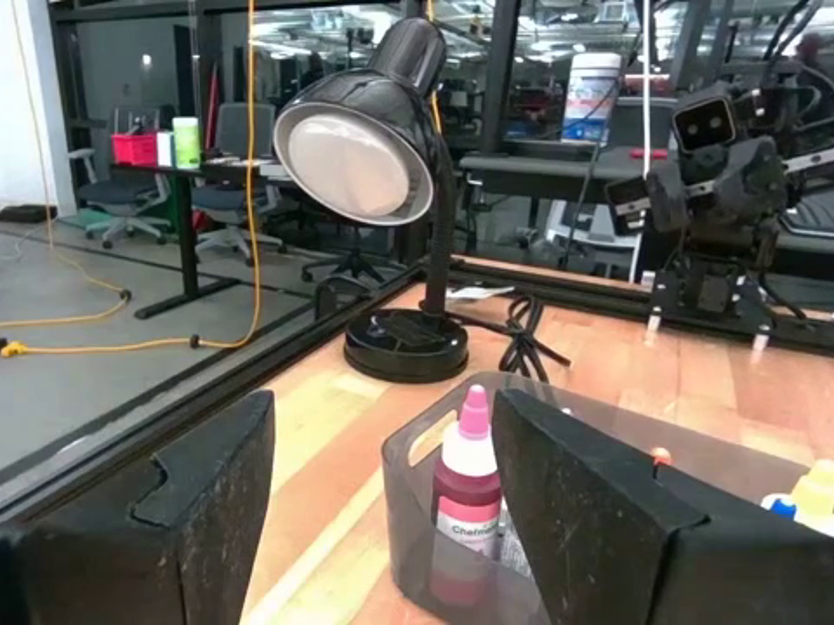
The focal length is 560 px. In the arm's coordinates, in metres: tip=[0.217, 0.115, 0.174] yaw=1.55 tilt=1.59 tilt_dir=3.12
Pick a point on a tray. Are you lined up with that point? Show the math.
Tray: at (417, 518)
Where the gripper would land if lowered straight down: below the picture
Gap right in the picture ≈ 0.031 m
Gap up in the picture ≈ 0.119 m
Picture right, in the arm's axes = (cos(yaw), sin(yaw)) = (cos(1.55), sin(1.55)) = (0.021, 1.000)
Picture up, in the arm's axes = (-sin(yaw), cos(yaw)) = (-1.000, 0.021)
Move = gap right × picture right + gap up × picture up = 0.031 × (0.021, 1.000) + 0.119 × (-1.000, 0.021) = (-0.118, 0.033) m
Target = tip + move = (0.217, 0.115) + (-0.118, 0.033) = (0.099, 0.148) m
Length of the move = √((-0.118)² + 0.033²) = 0.123 m
Lined up (within 0.02 m)? 0.123 ≥ 0.02, so no
